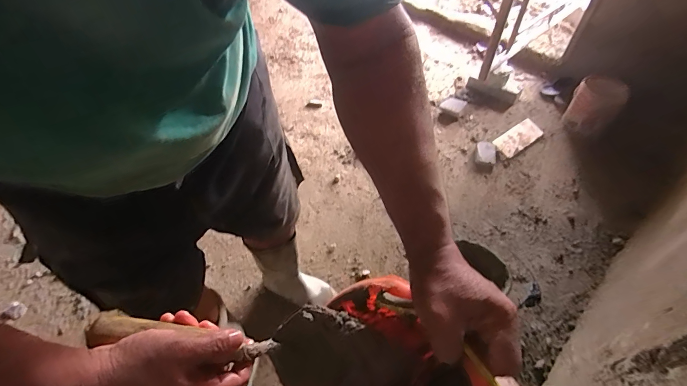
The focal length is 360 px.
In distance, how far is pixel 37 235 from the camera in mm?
461

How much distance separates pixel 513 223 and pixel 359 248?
1.868ft

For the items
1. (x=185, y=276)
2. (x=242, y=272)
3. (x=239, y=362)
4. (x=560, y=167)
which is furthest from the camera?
(x=560, y=167)

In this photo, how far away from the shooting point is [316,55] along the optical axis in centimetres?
199.7

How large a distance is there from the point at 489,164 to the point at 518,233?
0.349 meters

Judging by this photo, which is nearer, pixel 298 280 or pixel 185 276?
pixel 185 276

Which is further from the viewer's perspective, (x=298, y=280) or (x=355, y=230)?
(x=355, y=230)

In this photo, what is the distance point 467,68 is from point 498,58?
0.897 ft

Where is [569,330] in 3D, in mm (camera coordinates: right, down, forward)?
(657, 398, 1049)

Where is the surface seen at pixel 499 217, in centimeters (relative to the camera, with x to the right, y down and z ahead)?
(57.4, 9.0, 133.2)

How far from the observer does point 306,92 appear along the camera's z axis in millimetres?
1804

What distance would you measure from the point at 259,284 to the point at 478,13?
217.5 cm

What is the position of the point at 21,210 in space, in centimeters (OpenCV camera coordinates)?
(-39.4, 2.1, 44.2)

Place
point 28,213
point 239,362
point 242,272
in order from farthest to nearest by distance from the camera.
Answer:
point 242,272, point 28,213, point 239,362

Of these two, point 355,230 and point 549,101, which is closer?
point 355,230

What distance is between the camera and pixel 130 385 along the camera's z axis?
27.1 centimetres

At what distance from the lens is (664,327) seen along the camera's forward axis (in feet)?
1.998

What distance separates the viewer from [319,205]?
1.351 metres

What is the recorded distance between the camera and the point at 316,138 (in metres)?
1.611

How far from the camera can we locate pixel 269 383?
3.190 feet

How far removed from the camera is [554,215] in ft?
4.297

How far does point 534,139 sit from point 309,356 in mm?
1538

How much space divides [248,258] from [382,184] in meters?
0.920
